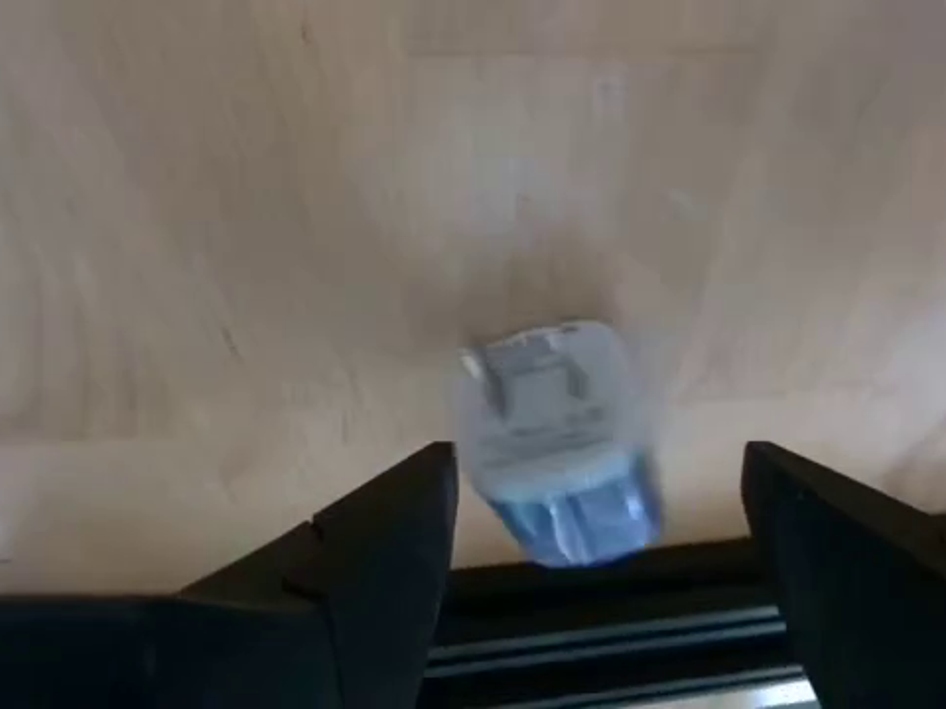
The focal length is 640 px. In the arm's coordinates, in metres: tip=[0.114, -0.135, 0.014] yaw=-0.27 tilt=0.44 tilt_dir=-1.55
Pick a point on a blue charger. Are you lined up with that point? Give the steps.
Blue charger: pixel (550, 438)
Going straight down, the gripper lands at: (586, 415)
Offset right in the image ~ -0.007 m
Offset up in the image ~ -0.001 m
Image right, in the arm's axes = (cos(yaw), sin(yaw)) = (cos(-0.27), sin(-0.27)) = (0.964, -0.267)
Image up, in the arm's axes = (-sin(yaw), cos(yaw)) = (0.267, 0.964)
Move = offset right * image right + offset up * image up = -0.007 * (0.964, -0.267) + (-0.001) * (0.267, 0.964) = (-0.007, 0.001) m
New position = tip + move = (0.114, -0.135) + (-0.007, 0.001) = (0.107, -0.134) m
Length of the move = sqrt((-0.007)**2 + 0.001**2) = 0.007 m
Lined up (within 0.02 m)? 0.007 < 0.02, so yes
